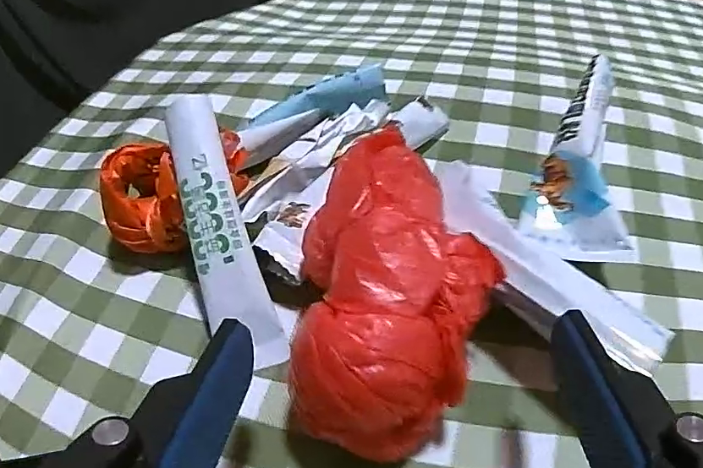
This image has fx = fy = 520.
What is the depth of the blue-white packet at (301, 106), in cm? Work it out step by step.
Physical span ≈ 6.4 cm
Edge pixels: (247, 123), (382, 81)
Apparent span = √((382 - 247)² + (123 - 81)²) = 141 px
Depth = focal length × physical span / apparent span = 520 × 6.4 / 141 = 23.6 cm
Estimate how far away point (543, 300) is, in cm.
12.9
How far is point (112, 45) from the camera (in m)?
1.15
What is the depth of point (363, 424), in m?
0.11
